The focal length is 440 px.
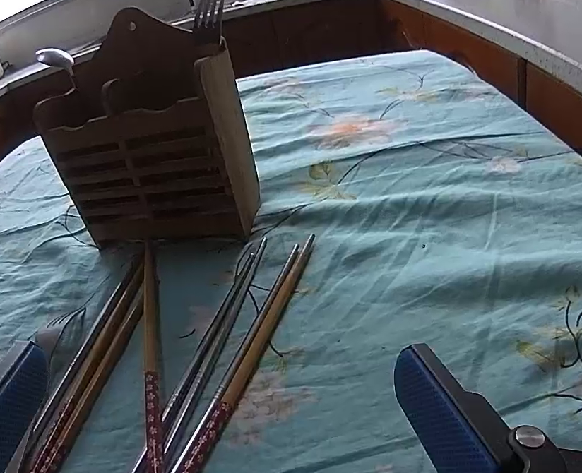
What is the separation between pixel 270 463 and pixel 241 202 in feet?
0.626

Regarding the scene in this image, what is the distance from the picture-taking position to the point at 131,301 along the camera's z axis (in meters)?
0.289

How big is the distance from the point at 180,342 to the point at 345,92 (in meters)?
0.406

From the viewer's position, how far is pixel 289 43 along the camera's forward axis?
135.4 cm

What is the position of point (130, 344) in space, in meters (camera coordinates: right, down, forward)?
(-0.100, 0.070, 0.256)

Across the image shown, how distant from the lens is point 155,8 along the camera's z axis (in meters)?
1.737

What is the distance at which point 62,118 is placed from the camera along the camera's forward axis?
0.994 ft

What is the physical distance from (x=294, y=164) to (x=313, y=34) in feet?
3.649

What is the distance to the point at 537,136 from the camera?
37.1 centimetres

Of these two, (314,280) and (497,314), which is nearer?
(497,314)

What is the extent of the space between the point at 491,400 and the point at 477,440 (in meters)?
0.133

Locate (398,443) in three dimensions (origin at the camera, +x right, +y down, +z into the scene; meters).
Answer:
(0.051, 0.093, 0.178)

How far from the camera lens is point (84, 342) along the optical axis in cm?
25.9

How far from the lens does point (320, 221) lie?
0.327 m

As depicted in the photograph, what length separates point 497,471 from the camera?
0.064 m

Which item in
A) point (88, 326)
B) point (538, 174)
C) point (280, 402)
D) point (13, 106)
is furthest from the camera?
point (13, 106)

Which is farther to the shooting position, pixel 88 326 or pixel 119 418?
pixel 88 326

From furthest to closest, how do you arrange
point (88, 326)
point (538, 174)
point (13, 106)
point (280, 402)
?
point (13, 106) > point (538, 174) > point (88, 326) > point (280, 402)

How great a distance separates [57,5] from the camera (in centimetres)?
168.2

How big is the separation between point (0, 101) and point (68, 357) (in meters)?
1.536

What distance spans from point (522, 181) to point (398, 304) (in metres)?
0.167

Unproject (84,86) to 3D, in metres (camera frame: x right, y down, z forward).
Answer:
(-0.171, -0.127, 0.321)
